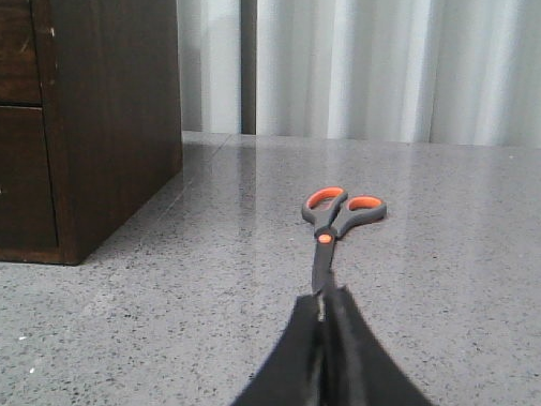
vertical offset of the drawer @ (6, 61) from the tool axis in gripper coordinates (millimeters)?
up: 29

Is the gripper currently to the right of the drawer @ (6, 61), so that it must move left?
yes

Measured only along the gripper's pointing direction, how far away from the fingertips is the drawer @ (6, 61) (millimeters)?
236

